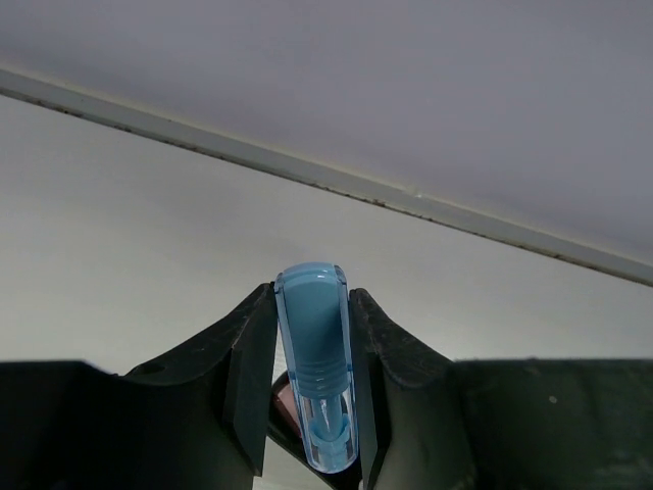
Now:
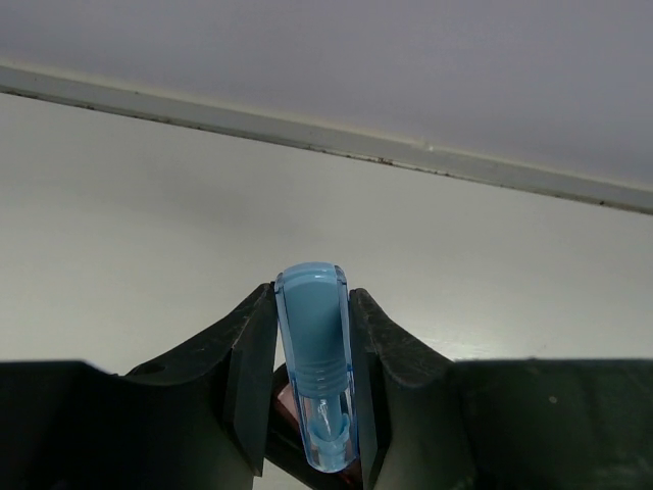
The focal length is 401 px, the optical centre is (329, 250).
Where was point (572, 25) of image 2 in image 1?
[538, 117]
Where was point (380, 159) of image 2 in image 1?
[374, 200]
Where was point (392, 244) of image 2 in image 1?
[378, 276]
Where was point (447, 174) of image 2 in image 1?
[430, 218]
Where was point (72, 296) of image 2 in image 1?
[100, 296]
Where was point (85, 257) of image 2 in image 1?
[113, 263]
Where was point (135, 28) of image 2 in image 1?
[177, 70]
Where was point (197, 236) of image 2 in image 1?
[211, 253]
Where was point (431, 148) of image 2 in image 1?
[418, 195]
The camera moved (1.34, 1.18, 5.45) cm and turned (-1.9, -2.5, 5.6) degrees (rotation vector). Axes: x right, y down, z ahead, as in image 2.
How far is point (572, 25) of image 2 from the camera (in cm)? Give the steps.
Same point in image 1: (538, 117)
Lens distortion: small
Without the rotation = (538, 117) rotated by (1.9, 2.5, -5.6) degrees = (548, 77)
Disparity in y = 77 − 25 = 52 px
Pixels from centre = 77 − 250 = -173 px
Depth = (focal length × move down − pixels from centre × move ahead) / disparity = (401 × 1.18 − (-173) × 5.45) / 52 = (473.18 − (-942.85)) / 52 = 1416.03 / 52 = 27.2 cm
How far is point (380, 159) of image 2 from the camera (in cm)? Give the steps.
Same point in image 1: (374, 200)
Lens distortion: small
Without the rotation = (374, 200) rotated by (1.9, 2.5, -5.6) degrees = (386, 181)
Disparity in y = 181 − 159 = 22 px
Pixels from centre = 181 − 250 = -69 px
Depth = (focal length × move down − pixels from centre × move ahead) / disparity = (401 × 1.18 − (-69) × 5.45) / 22 = (473.18 − (-376.05)) / 22 = 849.23 / 22 = 38.6 cm
